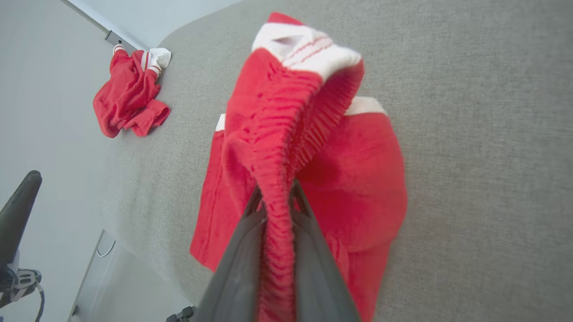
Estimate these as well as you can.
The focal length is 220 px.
Input: Give me the range from the camera to the surface at (445, 272). Measure in inches. Round it.
Output: 5 inches
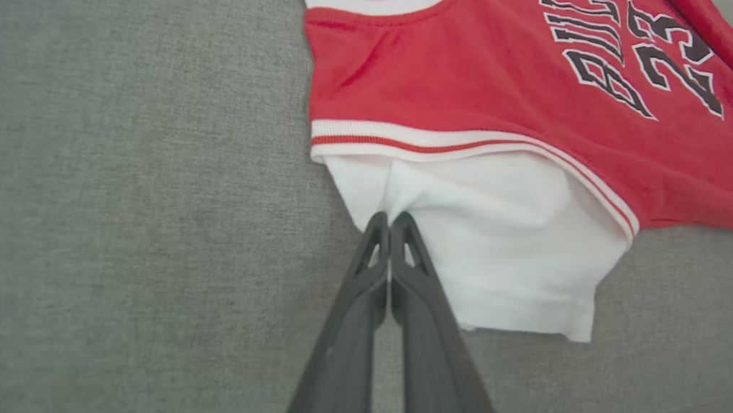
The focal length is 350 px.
Input: Give me the range from the camera to the white sleeve near (502, 239). Measure in inches. Round it.
Output: 5 inches
